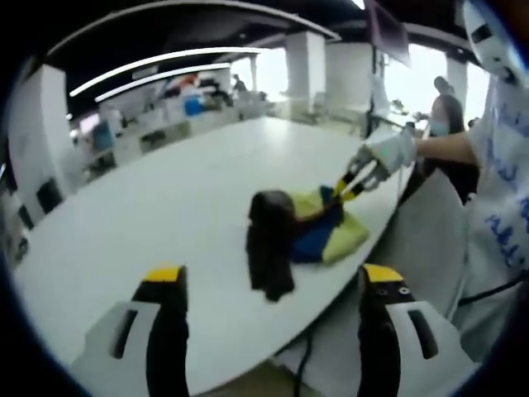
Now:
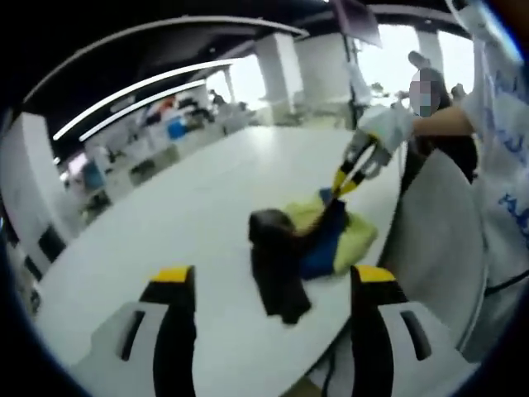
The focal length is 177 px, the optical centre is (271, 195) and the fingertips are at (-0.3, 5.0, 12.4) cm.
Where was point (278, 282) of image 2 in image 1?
[268, 261]
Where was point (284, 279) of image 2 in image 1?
[275, 259]
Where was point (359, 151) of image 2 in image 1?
[362, 165]
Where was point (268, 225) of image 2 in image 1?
[275, 205]
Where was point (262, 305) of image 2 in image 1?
[249, 279]
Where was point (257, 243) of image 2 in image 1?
[257, 221]
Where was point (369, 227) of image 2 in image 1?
[361, 228]
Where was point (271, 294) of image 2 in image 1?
[260, 270]
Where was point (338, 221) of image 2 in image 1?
[333, 217]
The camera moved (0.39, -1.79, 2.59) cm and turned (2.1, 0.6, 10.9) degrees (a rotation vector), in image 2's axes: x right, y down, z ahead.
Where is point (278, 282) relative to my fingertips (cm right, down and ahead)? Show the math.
In image 1: (268, 261)
Lens distortion: too large to triangulate
Estimated depth ~ 24.9 cm
Right of the camera ~ 1.0 cm
Down from the camera ~ 13.4 cm
From the fingertips = (right, down, depth) - fingertips = (1.0, 13.4, 24.9) - (-0.3, 5.0, 12.4) = (1.3, 8.4, 12.5) cm
Between the fingers? no
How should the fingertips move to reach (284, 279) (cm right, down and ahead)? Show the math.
In image 1: (275, 259)
Lens distortion: too large to triangulate
Estimated depth ~ 25.4 cm
Right of the camera ~ 2.0 cm
Down from the camera ~ 13.1 cm
From the fingertips = (right, down, depth) - fingertips = (2.0, 13.1, 25.4) - (-0.3, 5.0, 12.4) = (2.3, 8.1, 13.0) cm
Between the fingers? no
